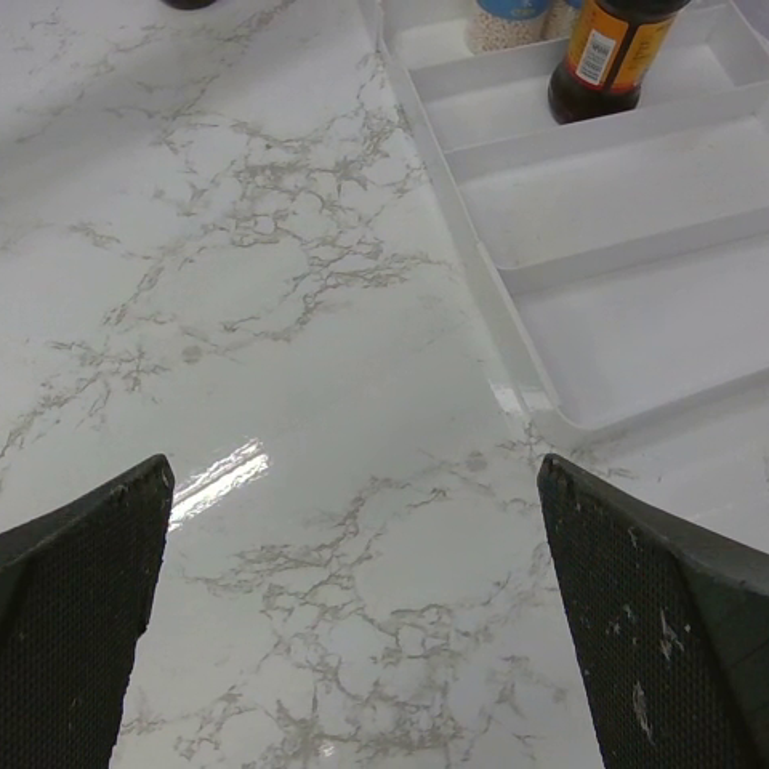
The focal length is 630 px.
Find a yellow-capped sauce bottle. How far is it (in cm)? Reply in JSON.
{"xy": [617, 36], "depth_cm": 39.2}
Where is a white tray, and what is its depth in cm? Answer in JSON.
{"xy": [668, 252], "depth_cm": 42.3}
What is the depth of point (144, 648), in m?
0.344
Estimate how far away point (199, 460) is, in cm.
38.3
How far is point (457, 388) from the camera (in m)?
0.400
